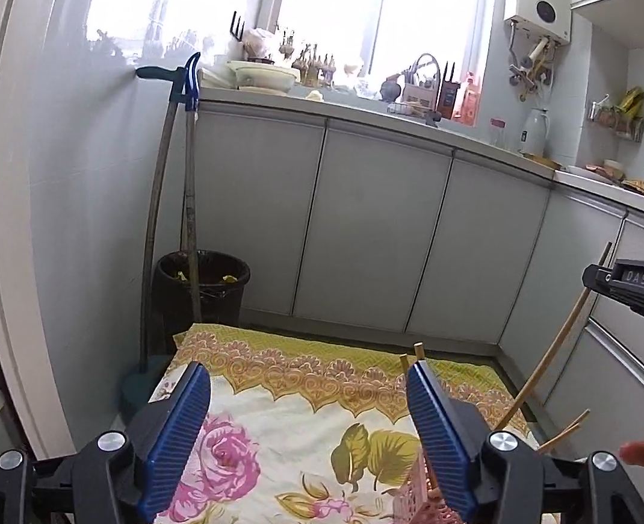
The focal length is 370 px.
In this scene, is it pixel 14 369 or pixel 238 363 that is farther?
pixel 238 363

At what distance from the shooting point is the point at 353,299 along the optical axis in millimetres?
1246

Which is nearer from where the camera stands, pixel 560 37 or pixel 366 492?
pixel 366 492

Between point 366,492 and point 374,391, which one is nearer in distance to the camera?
point 366,492

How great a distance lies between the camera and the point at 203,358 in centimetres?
56.4

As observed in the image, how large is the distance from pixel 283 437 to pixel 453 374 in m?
0.362

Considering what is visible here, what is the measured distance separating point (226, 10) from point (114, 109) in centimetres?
78.7

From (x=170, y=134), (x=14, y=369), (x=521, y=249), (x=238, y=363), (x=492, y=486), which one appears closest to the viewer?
(x=492, y=486)

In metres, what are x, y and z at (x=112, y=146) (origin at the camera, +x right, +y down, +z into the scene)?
(-0.393, -0.222, 0.597)

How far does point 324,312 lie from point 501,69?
1.422 metres

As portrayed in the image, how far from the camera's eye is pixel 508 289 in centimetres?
125.3

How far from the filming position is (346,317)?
127.2 centimetres

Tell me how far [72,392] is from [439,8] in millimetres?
2098

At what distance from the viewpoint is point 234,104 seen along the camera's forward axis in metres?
1.018

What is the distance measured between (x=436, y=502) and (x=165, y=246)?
98.4 centimetres

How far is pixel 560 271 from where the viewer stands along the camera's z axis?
102.8 centimetres

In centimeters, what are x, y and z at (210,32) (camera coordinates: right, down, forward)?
(-34.5, -72.8, 97.2)

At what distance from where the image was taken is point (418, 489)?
12.39 inches

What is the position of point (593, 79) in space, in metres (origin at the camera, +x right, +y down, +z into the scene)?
(1.226, -0.833, 1.189)

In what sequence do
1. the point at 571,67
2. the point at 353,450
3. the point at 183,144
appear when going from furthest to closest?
the point at 571,67
the point at 183,144
the point at 353,450

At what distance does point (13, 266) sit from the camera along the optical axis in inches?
9.52

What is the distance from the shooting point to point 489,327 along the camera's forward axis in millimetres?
1310

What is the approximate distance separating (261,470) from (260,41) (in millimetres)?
1600
